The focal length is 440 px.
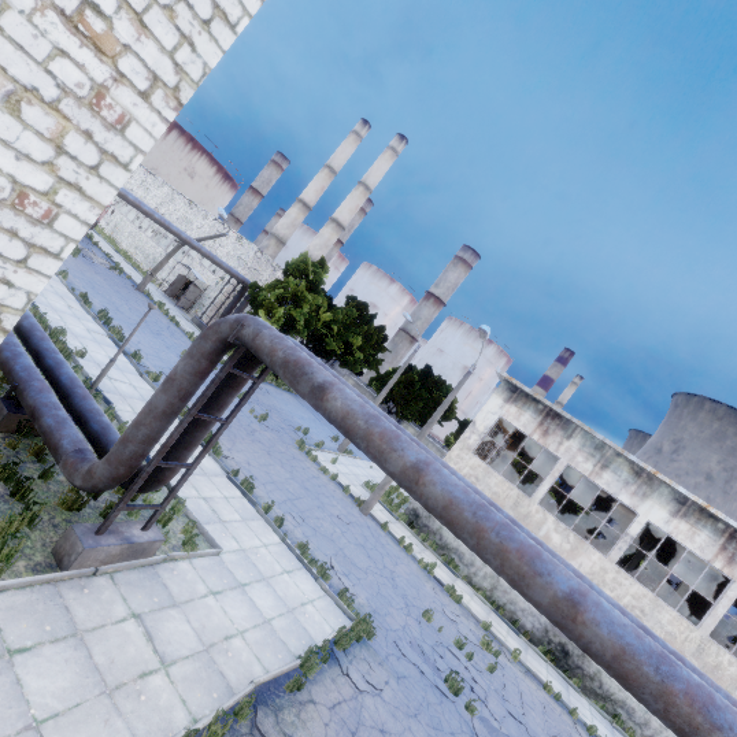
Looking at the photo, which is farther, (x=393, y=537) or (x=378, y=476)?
(x=378, y=476)

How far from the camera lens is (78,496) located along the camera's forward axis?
868 cm

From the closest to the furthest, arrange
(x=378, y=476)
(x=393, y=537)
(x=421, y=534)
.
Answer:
(x=393, y=537), (x=421, y=534), (x=378, y=476)

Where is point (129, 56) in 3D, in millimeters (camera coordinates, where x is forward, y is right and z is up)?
(4346, -2430, 3169)

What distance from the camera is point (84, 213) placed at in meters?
4.87

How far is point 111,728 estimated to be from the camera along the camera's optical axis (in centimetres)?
587

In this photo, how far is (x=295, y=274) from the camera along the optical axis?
3268 cm

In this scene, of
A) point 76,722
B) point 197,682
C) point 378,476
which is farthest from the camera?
point 378,476

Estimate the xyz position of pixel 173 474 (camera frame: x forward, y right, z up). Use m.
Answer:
(8.84, -3.93, -2.12)

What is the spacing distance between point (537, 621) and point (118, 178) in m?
24.4

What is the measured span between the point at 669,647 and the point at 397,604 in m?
11.1

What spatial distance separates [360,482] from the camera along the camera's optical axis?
85.8ft

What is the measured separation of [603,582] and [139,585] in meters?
20.7

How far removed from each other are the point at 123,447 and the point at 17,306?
140 inches

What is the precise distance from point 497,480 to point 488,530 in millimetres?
19546

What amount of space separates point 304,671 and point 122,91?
10325mm

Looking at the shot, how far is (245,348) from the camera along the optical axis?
25.6ft

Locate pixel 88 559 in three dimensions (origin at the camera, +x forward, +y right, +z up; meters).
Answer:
(7.55, -4.79, -3.26)

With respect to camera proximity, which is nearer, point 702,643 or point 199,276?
point 702,643

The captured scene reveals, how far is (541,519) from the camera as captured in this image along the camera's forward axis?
22431 millimetres

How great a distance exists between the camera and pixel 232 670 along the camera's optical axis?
317 inches

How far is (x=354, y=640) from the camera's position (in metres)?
11.1

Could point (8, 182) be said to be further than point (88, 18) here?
Yes
